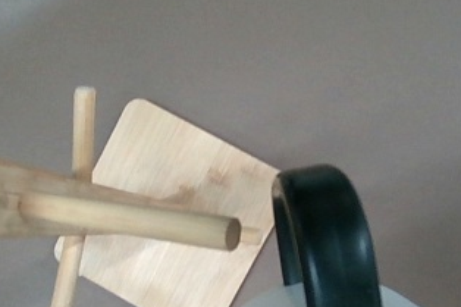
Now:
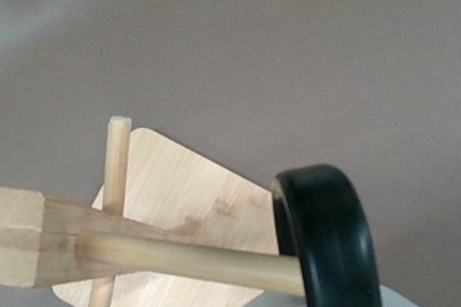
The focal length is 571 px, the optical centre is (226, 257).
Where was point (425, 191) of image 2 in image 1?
[416, 160]
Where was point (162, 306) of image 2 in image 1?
[157, 271]
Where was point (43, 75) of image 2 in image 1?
[44, 48]
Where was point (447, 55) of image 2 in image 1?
[441, 22]
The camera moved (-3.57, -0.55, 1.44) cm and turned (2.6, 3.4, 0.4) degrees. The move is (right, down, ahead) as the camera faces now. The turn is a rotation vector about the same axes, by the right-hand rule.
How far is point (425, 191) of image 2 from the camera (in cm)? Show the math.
Same point in image 1: (416, 160)
Lens distortion: small
Corrected for the turn = (416, 160) rotated by (-2.6, -3.4, -0.4) degrees = (377, 187)
Shift in x = 377 - 425 = -48 px
Pixels from centre = 377 - 226 = 151 px
Depth = (focal length * move right - pixels from centre * move ahead) / shift = (571 * (-3.57) - 151 * 1.44) / (-48) = (-2038.47 - 217.44) / (-48) = -2255.91 / (-48) = 47.0 cm
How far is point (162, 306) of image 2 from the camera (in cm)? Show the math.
Same point in image 1: (157, 271)
Lens distortion: small
Corrected for the turn = (157, 271) rotated by (-2.6, -3.4, -0.4) degrees = (122, 298)
Shift in x = 122 - 162 = -40 px
Pixels from centre = 122 - 226 = -104 px
Depth = (focal length * move right - pixels from centre * move ahead) / shift = (571 * (-3.57) - (-104) * 1.44) / (-40) = (-2038.47 - (-149.76)) / (-40) = -1888.71 / (-40) = 47.2 cm
